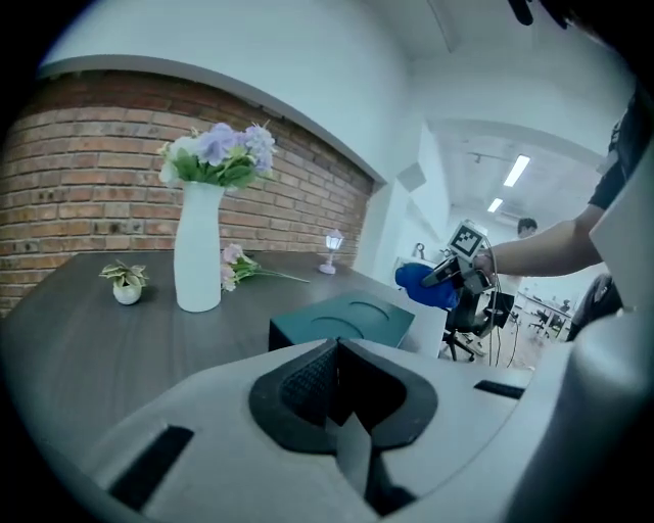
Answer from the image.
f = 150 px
Find the real distance, not the image one, between the point at (245, 174) and the point at (415, 234). Answer in a sentence. The point at (245, 174) and the point at (415, 234) are 298.0 centimetres apart.
Find the real distance, not the image one, between the point at (422, 150) and the point at (437, 233). Answer in a sentence. The point at (422, 150) and the point at (437, 233) are 315.1 centimetres apart.
Find the real distance, not the image one, between the point at (335, 242) and the point at (205, 150). Answer in a sentence. The point at (335, 242) and the point at (205, 150) are 52.0 centimetres apart.
I want to know how far the point at (415, 234) is from the camera. Answer in a sentence. The range from the camera to the point at (415, 234) is 263.8 centimetres.
The point at (245, 174) and the point at (240, 130): which one is nearer to the camera? Answer in a sentence. Measured from the camera, the closer of the point at (245, 174) and the point at (240, 130) is the point at (245, 174).
